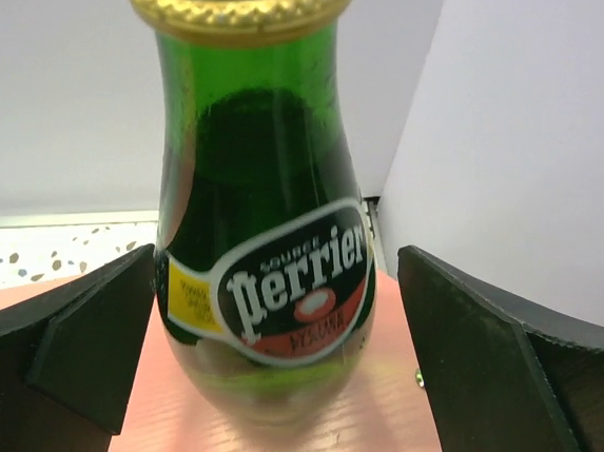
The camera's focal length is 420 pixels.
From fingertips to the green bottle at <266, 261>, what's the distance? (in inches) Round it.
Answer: 3 in
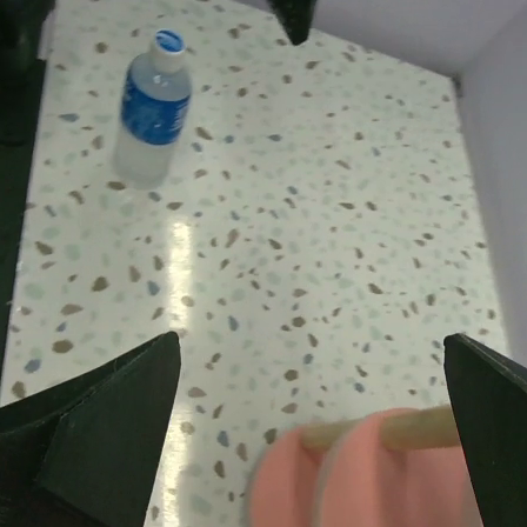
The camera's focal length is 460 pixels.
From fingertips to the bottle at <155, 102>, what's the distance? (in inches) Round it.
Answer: 15 in
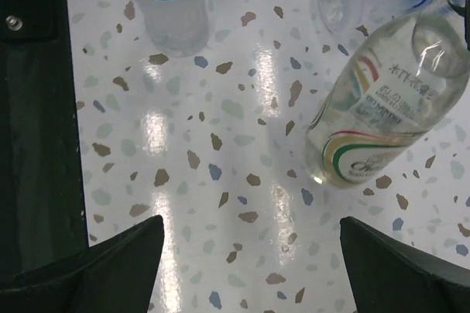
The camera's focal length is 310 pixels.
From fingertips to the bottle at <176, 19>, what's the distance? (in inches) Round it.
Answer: 8 in
